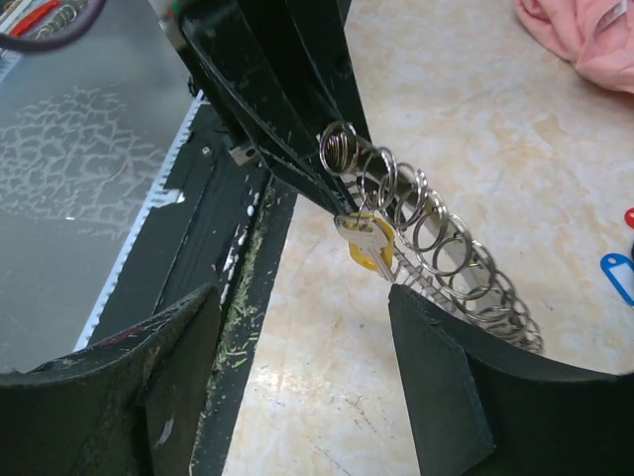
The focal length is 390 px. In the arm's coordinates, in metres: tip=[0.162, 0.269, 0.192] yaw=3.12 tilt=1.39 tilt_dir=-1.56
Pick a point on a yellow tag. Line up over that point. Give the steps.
Yellow tag: at (367, 260)
Spot straight below the gripper: (340, 380)
Gap right in the picture ≈ 0.023 m
Gap up in the picture ≈ 0.030 m
Picture right, in the arm's axes = (cos(yaw), sin(yaw)) = (cos(3.12), sin(3.12)) = (-1.000, 0.022)
Picture up, in the arm's axes = (-sin(yaw), cos(yaw)) = (-0.022, -1.000)
Move = gap right × picture right + gap up × picture up = 0.023 × (-1.000, 0.022) + 0.030 × (-0.022, -1.000) = (-0.024, -0.029) m
New position = tip + move = (0.162, 0.269) + (-0.024, -0.029) = (0.138, 0.240) m
Distance to move = √((-0.024)² + (-0.029)²) = 0.038 m
Lined up before moving (within 0.02 m)? 0.038 ≥ 0.02, so no
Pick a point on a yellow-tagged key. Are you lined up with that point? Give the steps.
Yellow-tagged key: at (369, 235)
Spot straight below the gripper: (340, 380)
Gap right in the picture ≈ 0.025 m
Gap up in the picture ≈ 0.031 m
Picture right, in the arm's axes = (cos(yaw), sin(yaw)) = (cos(3.12), sin(3.12)) = (-1.000, 0.022)
Picture up, in the arm's axes = (-sin(yaw), cos(yaw)) = (-0.022, -1.000)
Move = gap right × picture right + gap up × picture up = 0.025 × (-1.000, 0.022) + 0.031 × (-0.022, -1.000) = (-0.026, -0.030) m
New position = tip + move = (0.162, 0.269) + (-0.026, -0.030) = (0.136, 0.239) m
Distance to move = √((-0.026)² + (-0.030)²) = 0.040 m
Lined up (within 0.02 m)? 0.040 ≥ 0.02, so no
